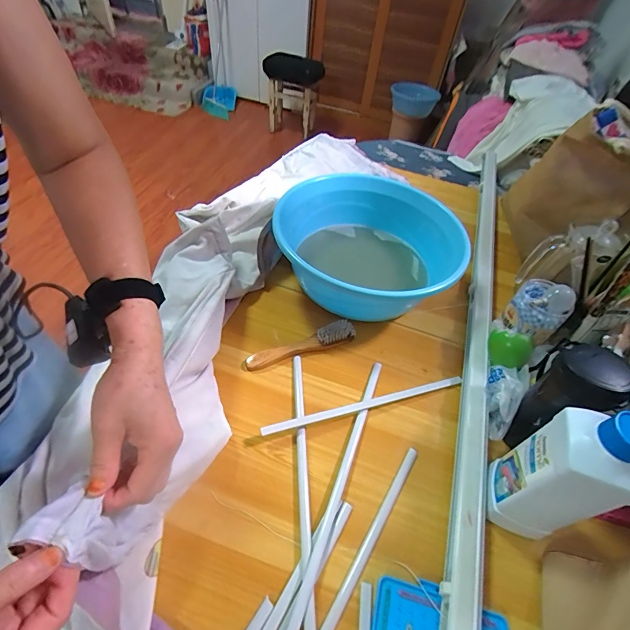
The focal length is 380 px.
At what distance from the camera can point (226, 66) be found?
7.888 ft

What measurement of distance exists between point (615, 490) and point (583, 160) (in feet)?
2.042

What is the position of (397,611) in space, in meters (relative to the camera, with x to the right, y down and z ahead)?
(0.092, 0.333, 0.425)

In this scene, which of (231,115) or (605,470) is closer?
(605,470)

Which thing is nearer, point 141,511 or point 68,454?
point 141,511

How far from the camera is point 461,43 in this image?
1930 millimetres

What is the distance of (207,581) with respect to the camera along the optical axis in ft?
1.402

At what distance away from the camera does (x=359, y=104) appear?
2310 mm

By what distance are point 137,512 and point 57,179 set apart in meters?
0.334

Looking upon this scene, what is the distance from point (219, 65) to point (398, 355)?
257.1 centimetres

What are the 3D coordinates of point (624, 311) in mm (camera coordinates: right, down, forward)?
(474, -5, 578)

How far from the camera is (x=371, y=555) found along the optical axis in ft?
1.523

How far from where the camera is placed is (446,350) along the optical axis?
0.680 m

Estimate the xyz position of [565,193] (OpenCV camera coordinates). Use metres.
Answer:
(0.494, -0.240, 0.746)

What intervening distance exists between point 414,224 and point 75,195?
2.034 feet

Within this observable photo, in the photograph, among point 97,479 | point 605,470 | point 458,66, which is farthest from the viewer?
point 458,66

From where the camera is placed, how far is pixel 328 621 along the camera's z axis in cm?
41.2

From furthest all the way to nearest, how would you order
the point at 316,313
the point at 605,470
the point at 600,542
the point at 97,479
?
the point at 316,313 > the point at 600,542 > the point at 605,470 > the point at 97,479

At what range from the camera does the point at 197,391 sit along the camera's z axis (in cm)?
52.8

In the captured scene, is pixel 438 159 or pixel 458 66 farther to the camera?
pixel 458 66

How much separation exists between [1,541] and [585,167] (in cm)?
104.9

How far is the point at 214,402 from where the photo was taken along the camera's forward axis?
1.746ft

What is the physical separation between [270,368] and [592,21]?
4.831 feet
